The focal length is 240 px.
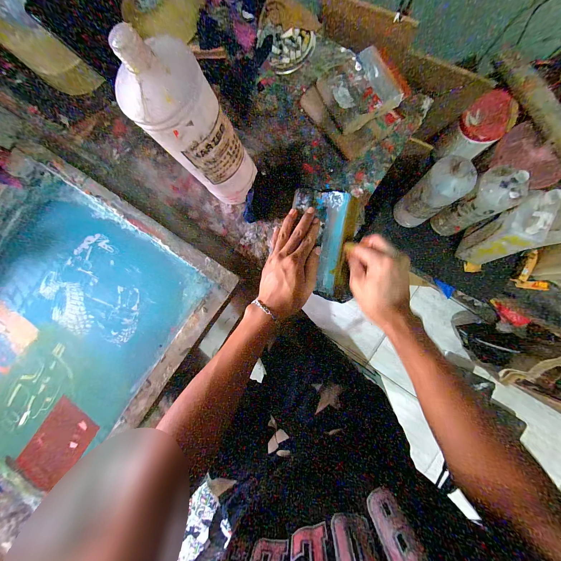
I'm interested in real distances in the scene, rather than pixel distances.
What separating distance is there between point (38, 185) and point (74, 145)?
9.6cm

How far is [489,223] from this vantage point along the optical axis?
54.7 centimetres

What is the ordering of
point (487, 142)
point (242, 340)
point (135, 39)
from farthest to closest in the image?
point (487, 142) > point (242, 340) > point (135, 39)

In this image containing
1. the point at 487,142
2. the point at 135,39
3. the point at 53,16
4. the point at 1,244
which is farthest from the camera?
the point at 487,142

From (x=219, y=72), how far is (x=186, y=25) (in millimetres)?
77

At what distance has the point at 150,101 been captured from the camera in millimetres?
213

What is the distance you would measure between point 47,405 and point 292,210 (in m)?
0.543

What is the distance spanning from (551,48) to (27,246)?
3.531ft

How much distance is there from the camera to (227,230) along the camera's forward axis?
41.7 cm

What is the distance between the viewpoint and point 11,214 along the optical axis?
17.11 inches

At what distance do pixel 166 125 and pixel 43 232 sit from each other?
15.65 inches

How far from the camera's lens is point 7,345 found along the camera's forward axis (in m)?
0.438

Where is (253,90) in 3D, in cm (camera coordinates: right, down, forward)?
(-4.7, -33.5, 43.0)

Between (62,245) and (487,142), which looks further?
(487,142)

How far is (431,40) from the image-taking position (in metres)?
0.560

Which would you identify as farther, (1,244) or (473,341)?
(473,341)

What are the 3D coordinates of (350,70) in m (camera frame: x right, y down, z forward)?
(0.098, -0.294, 0.342)

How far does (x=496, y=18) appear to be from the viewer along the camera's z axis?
0.496 m

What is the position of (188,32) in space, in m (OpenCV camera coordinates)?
(-0.151, -0.406, 0.400)

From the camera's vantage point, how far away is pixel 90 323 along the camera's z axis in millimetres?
432

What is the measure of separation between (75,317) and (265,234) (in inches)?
14.60

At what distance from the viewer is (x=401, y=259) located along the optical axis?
30.5 cm

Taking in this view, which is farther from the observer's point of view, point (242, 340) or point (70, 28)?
point (70, 28)
